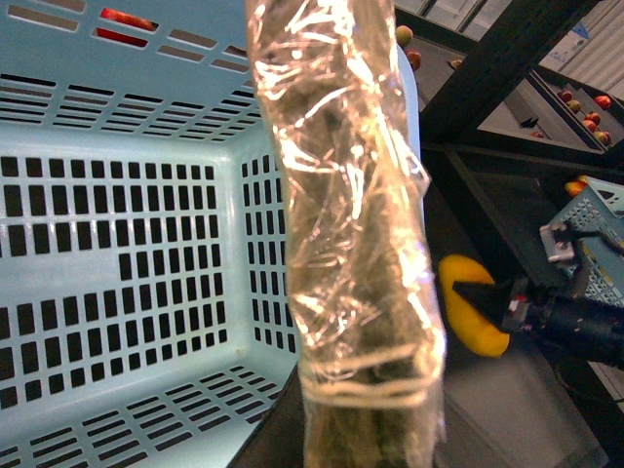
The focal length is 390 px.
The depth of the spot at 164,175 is 335 mm.
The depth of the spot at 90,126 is 274 mm.
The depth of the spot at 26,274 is 266 mm.
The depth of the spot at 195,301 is 340 mm.
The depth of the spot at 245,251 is 352 mm.
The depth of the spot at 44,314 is 268 mm.
